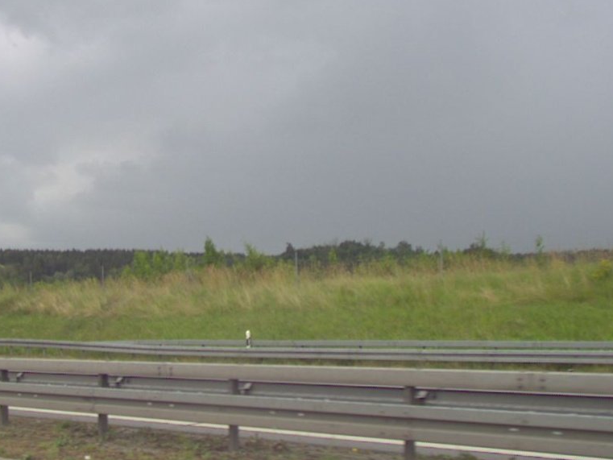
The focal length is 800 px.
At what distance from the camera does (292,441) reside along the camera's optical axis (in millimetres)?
8884

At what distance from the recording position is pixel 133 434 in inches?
376

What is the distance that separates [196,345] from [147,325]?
4931mm

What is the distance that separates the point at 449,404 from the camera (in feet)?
25.3

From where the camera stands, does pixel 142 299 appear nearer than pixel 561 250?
No

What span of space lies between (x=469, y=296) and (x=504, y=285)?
1086 mm

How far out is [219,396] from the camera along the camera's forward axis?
8320 mm

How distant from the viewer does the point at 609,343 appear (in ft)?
70.2

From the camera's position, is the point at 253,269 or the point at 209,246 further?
the point at 209,246

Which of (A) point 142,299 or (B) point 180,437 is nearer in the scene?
(B) point 180,437

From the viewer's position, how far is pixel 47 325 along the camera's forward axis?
114ft

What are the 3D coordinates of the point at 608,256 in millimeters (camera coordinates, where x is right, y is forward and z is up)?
(9096, 27172, -903)

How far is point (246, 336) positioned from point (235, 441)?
20.1 meters

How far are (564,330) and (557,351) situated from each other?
2.42 m

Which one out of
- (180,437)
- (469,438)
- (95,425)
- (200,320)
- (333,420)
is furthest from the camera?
(200,320)

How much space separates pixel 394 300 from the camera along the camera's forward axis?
92.3ft

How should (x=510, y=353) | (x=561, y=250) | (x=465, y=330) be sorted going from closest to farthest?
(x=510, y=353)
(x=465, y=330)
(x=561, y=250)

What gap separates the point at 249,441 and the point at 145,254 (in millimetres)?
37182

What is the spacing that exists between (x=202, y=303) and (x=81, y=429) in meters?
22.4

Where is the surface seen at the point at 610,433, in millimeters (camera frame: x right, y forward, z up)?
(2272, 6560, -1527)

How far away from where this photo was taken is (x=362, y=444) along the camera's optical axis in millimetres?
8703

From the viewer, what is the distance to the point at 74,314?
35.1 m

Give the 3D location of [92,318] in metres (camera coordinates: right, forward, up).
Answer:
(-9.35, 34.19, -3.70)
